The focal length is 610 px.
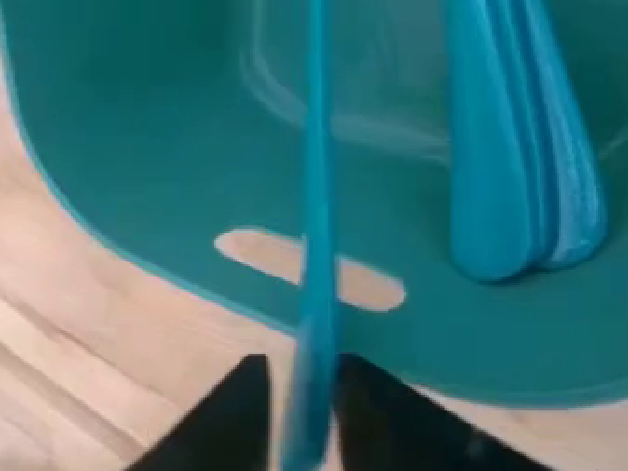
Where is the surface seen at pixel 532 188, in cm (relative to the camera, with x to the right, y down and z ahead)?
(4.6, -1.0, 13.6)

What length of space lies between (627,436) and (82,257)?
0.229 m

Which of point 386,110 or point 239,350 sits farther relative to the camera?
point 239,350

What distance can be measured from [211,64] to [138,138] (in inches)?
1.37

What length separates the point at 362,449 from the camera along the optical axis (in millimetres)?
90

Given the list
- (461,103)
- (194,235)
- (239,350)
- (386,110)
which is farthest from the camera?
(239,350)

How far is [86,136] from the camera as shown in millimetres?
151

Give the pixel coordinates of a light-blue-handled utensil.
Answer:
[308,196]

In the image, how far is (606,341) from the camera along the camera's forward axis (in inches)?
4.59

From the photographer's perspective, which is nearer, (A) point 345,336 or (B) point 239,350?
(A) point 345,336

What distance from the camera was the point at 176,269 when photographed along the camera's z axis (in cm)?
14.9

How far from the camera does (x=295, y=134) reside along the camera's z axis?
0.622ft

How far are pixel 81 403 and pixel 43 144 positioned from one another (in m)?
0.238

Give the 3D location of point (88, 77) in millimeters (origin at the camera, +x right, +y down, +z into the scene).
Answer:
(-56, -39, 147)

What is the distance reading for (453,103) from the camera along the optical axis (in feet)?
0.451

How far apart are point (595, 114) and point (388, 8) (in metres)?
0.059

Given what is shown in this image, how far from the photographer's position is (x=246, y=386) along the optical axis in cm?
8.8

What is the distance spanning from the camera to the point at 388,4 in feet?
0.554
